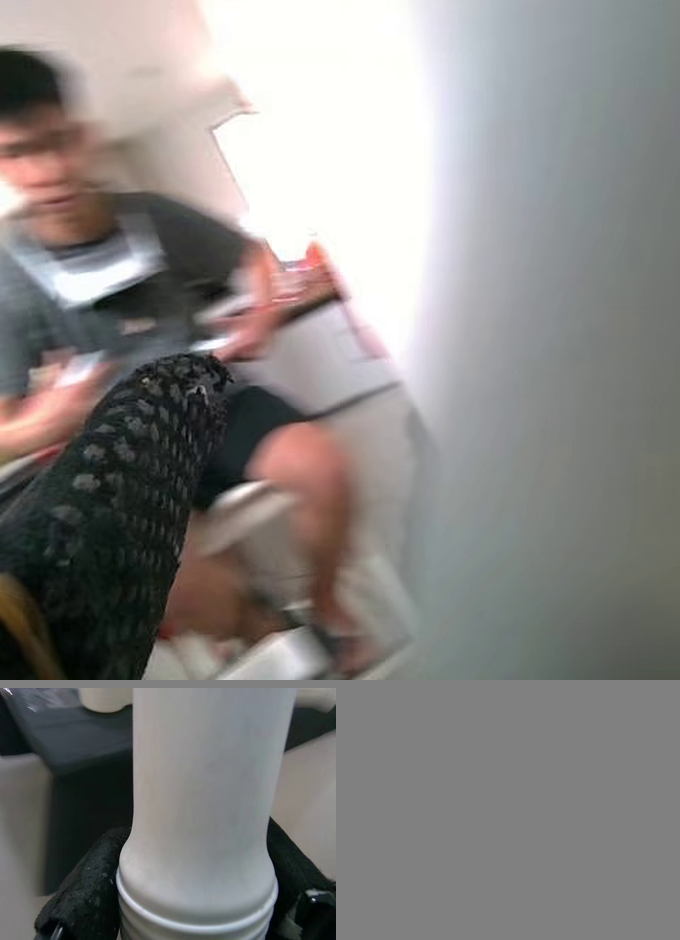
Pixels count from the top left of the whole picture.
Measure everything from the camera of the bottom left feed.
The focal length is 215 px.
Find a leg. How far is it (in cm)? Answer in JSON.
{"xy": [202, 793], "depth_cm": 5.4}
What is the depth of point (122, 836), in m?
0.075
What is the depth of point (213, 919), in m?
0.053
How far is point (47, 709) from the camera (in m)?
0.242
